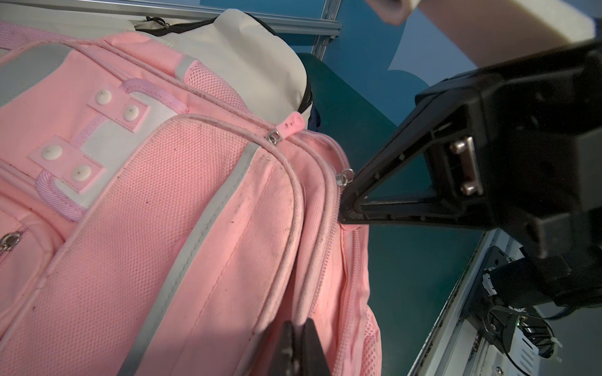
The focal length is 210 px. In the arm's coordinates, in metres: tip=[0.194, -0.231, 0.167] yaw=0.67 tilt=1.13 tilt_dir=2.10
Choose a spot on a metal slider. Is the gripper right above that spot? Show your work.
Metal slider: pixel (343, 178)
Going straight down, the gripper lands at: (298, 315)
Offset right in the picture ≈ 0.023 m
Offset up in the picture ≈ 0.068 m
Picture right, in the arm's axes = (cos(yaw), sin(yaw)) = (cos(0.67), sin(0.67)) = (0.784, 0.621)
Picture up, in the arm's axes = (-sin(yaw), cos(yaw)) = (-0.621, 0.784)
Move = offset right × picture right + offset up × picture up = 0.023 × (0.784, 0.621) + 0.068 × (-0.621, 0.784) = (-0.024, 0.068) m
Target = tip + move = (0.194, -0.231) + (-0.024, 0.068) = (0.170, -0.163) m
Distance to move = √((-0.024)² + 0.068²) = 0.072 m
Lined up (within 0.02 m)? 0.072 ≥ 0.02, so no
